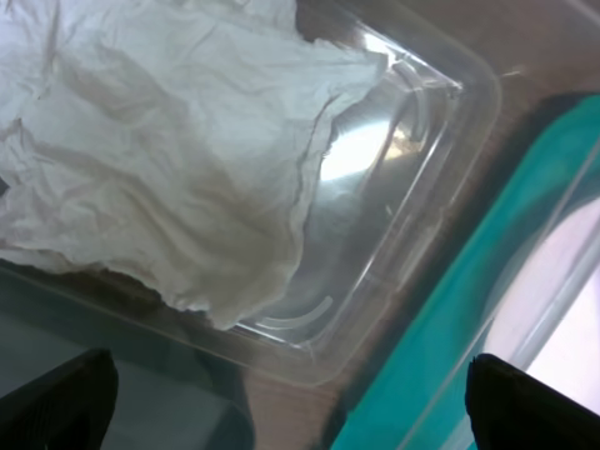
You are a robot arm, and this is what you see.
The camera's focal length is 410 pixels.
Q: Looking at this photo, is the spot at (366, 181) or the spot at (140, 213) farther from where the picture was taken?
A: The spot at (366, 181).
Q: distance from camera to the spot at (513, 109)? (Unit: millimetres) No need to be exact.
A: 205 millimetres.
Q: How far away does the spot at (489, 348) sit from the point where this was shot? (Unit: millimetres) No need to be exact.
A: 235 millimetres.
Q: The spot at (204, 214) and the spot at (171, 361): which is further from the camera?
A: The spot at (171, 361).
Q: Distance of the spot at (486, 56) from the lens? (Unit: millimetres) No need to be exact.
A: 192 millimetres.
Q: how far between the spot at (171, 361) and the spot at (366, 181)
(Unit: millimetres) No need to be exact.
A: 140 millimetres.
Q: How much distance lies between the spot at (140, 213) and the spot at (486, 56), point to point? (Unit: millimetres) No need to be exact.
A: 175 millimetres.
